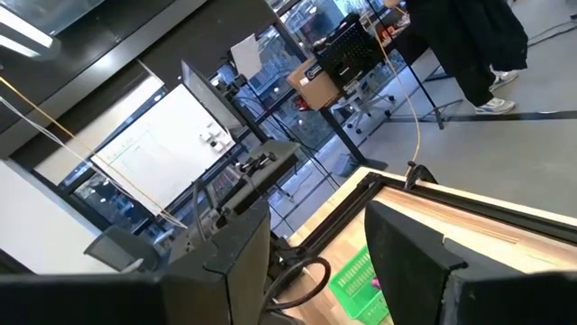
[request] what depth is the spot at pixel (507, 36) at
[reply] About 188.9 cm.
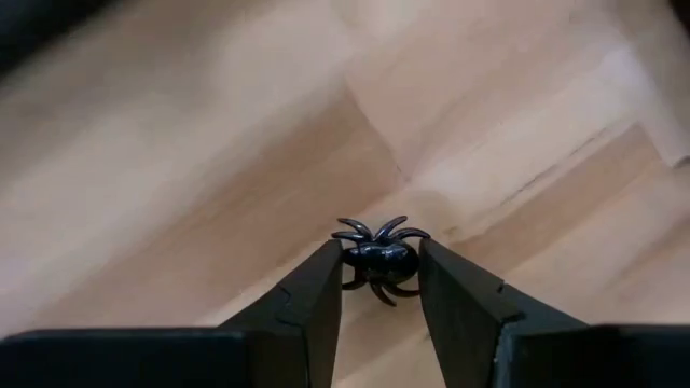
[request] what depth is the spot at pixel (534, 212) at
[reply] About 11.4 cm.
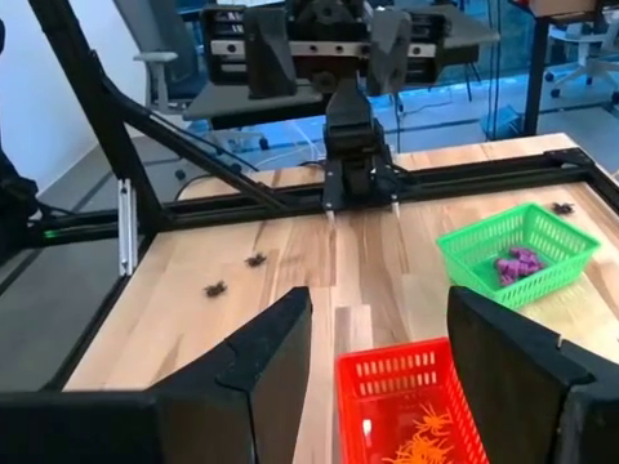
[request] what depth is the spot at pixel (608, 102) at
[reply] About 271.6 cm.
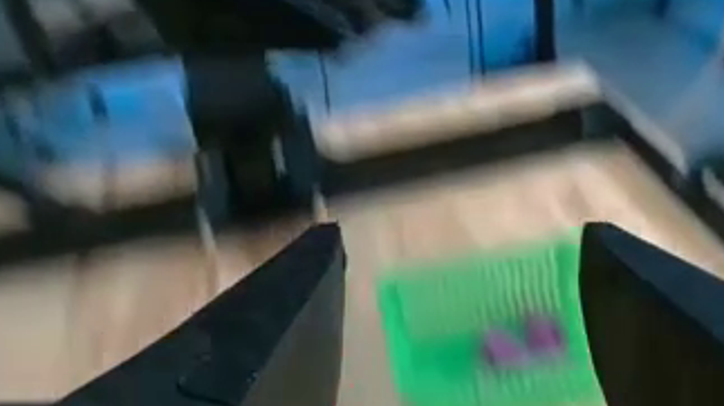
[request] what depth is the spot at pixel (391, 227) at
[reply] About 67.4 cm.
